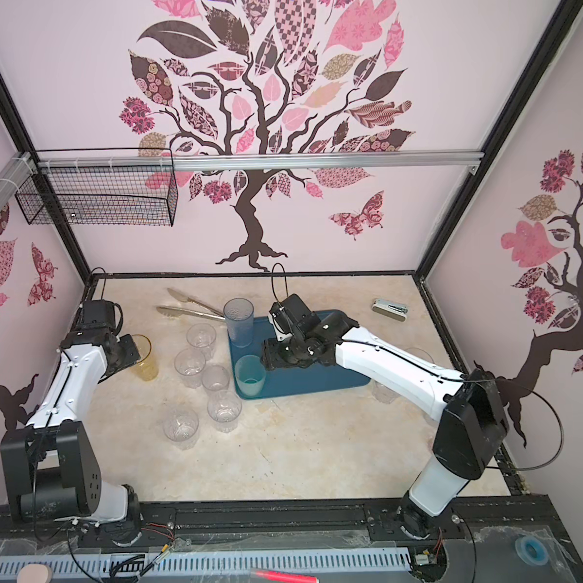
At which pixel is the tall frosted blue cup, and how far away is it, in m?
(239, 312), 1.012 m
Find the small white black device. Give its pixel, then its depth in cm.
(398, 312), 110.7 cm
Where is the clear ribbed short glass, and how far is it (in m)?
(180, 425), 0.886 m
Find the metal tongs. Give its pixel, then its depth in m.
(195, 307), 1.137 m
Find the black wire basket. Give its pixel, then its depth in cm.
(139, 196), 82.2 cm
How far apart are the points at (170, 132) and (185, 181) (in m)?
0.140
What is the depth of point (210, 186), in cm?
102.8
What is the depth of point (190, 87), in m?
0.815
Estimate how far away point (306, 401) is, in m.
0.941
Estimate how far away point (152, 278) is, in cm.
125.1
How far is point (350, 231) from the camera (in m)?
1.169
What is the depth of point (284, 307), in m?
0.662
